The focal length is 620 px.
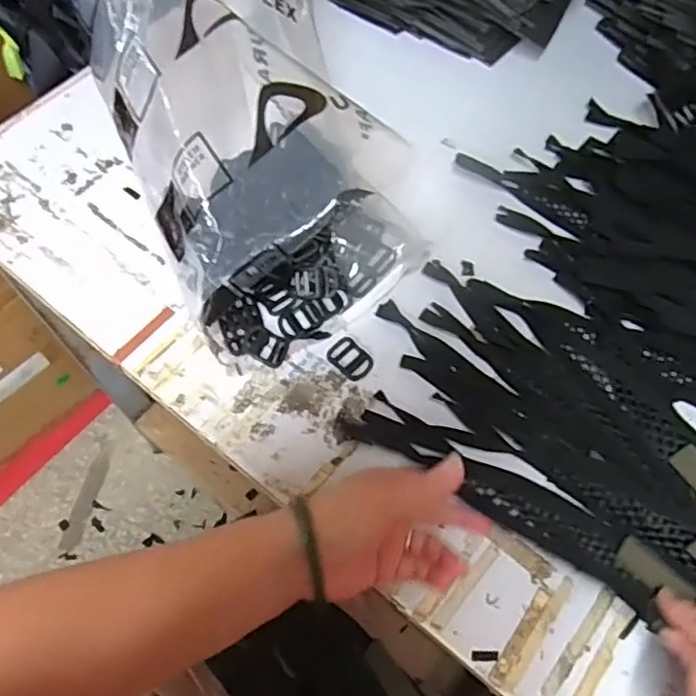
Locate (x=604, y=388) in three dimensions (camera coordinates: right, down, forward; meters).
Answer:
(0.199, 0.032, 0.483)

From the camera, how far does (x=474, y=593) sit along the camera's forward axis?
1.441 feet

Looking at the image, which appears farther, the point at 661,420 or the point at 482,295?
the point at 482,295

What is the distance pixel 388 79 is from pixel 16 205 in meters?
0.381

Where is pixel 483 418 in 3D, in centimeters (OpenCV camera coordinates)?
(10.7, 5.6, 48.9)

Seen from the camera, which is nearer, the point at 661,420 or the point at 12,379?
the point at 661,420

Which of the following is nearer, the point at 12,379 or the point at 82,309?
the point at 82,309

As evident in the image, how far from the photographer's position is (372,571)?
39.9 centimetres

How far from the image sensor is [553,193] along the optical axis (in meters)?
0.579

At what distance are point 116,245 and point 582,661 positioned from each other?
19.33 inches

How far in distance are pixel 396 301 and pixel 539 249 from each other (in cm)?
14.3

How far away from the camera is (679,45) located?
2.014 ft

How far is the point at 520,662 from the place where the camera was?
420mm

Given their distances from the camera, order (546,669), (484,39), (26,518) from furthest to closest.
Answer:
(26,518), (484,39), (546,669)

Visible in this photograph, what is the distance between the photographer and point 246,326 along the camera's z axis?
0.513 meters

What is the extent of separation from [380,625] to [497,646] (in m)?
0.109

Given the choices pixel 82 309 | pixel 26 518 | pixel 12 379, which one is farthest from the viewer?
pixel 26 518

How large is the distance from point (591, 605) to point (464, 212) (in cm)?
34.3

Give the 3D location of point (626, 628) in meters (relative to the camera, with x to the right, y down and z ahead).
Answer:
(0.195, 0.196, 0.431)

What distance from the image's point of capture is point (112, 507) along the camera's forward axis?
1.164 meters

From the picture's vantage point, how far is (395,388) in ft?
1.635

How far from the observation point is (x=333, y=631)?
0.563 m

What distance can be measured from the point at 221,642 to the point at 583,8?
73.3cm
